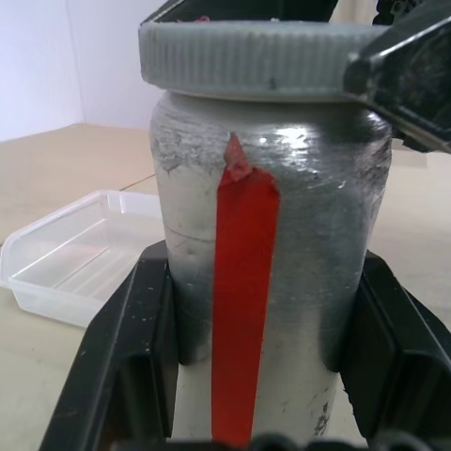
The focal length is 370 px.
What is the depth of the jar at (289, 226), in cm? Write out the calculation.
True span: about 3.8 cm
Opposite edges: (165, 238), (375, 219)
Span in pixels = sqrt((375 - 165)^2 + (238 - 219)^2) = 211 px
Distance from the camera = focal length * true span / span in pixels = 370 * 3.8 / 211 = 6.7 cm
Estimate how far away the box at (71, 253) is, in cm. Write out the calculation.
True span: about 11.0 cm
Opposite edges: (23, 309), (126, 191)
Span in pixels = sqrt((126 - 23)^2 + (309 - 191)^2) = 157 px
Distance from the camera = focal length * true span / span in pixels = 370 * 11.0 / 157 = 25.9 cm
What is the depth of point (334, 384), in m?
0.08
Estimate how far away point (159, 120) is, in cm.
6.3
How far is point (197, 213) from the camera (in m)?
0.06
